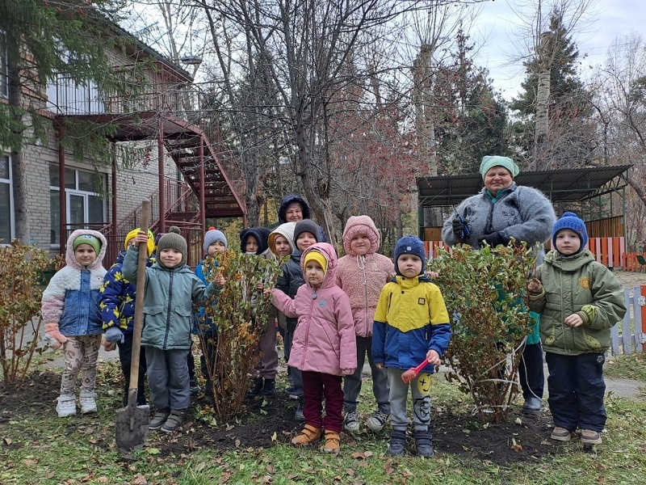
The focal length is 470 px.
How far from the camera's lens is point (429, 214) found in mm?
21312

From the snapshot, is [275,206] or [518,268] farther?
[275,206]

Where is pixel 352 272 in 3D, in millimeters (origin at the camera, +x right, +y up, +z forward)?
(225, -231, 3592)

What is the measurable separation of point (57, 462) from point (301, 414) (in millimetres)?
1696

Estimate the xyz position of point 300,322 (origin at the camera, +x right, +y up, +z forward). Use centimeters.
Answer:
(-16, -58, 339)

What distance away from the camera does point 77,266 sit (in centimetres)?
392

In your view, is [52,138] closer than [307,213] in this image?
No

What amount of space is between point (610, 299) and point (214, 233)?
325 cm

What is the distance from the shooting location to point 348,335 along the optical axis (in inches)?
128

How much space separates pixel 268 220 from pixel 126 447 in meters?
15.8

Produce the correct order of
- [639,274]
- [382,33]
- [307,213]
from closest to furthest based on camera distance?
[307,213]
[382,33]
[639,274]

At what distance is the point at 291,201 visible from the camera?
185 inches

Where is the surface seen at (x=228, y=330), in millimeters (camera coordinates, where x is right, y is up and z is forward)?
(-699, -651, 3492)

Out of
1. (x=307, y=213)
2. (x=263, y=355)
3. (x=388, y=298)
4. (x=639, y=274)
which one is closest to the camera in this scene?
(x=388, y=298)

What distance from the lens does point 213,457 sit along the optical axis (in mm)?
3102

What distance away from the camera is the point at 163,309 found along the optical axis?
139 inches

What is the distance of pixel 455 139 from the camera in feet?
66.9

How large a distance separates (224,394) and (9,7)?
29.8ft

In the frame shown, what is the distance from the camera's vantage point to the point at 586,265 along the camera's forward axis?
328cm

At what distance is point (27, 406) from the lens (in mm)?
4109

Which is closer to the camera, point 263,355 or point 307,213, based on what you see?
point 263,355

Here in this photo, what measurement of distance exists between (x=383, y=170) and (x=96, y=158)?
731cm

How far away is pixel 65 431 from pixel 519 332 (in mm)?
3478
